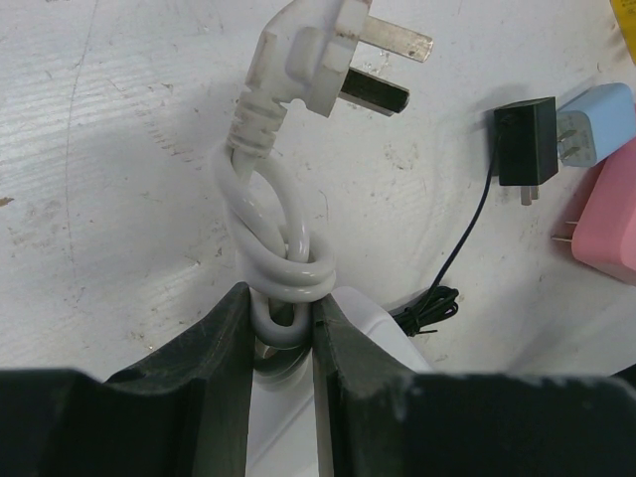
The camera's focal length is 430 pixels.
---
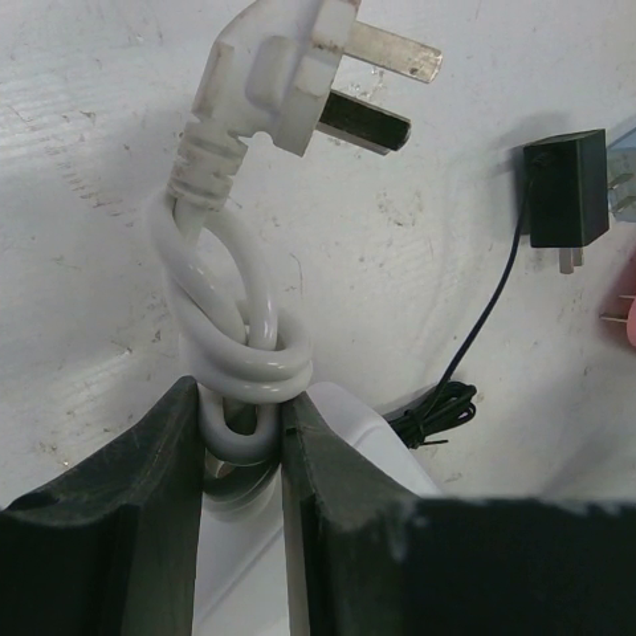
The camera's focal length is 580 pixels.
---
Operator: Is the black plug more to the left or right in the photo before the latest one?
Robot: right
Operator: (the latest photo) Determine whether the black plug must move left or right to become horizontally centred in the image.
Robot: left
